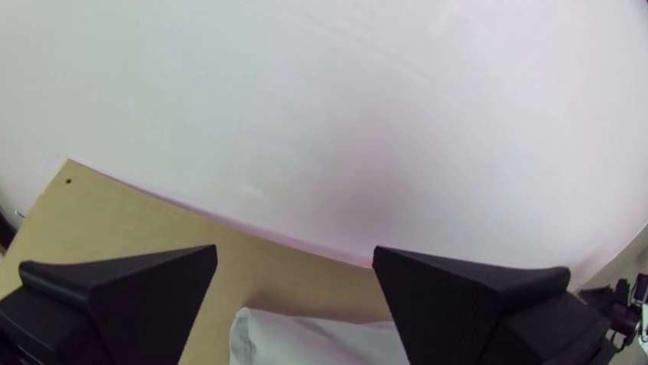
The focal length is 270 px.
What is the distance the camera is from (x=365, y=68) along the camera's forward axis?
162 millimetres

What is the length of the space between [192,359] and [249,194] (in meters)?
0.163

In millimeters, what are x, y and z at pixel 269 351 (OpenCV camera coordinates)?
(-45, 153, 201)

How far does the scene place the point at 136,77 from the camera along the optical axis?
157 mm

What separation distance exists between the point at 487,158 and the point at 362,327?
0.699ft

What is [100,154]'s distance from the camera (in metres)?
0.208

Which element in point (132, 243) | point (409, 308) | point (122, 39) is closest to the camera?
point (409, 308)

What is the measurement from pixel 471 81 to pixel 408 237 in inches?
7.26

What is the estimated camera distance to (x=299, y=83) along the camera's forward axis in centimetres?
17.0

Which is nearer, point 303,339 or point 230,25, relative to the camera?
point 230,25

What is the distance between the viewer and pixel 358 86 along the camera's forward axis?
171 mm

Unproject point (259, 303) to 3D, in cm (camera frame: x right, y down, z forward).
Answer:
(-5.9, 11.6, 22.8)

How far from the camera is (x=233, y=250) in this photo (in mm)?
251

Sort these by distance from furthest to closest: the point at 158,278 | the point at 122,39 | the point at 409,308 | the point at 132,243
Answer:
the point at 132,243 > the point at 122,39 > the point at 409,308 > the point at 158,278

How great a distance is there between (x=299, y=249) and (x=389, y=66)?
0.213 metres

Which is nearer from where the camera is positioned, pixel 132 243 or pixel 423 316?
pixel 423 316

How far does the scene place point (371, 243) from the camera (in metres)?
0.297

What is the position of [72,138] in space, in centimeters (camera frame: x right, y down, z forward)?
(-27.4, -5.0, 19.0)

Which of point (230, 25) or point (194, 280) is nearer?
point (194, 280)

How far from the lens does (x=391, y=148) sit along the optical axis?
207mm

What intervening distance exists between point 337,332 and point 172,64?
282 millimetres

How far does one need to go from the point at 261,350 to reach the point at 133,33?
0.280 m

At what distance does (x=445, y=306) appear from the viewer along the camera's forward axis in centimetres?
6.1
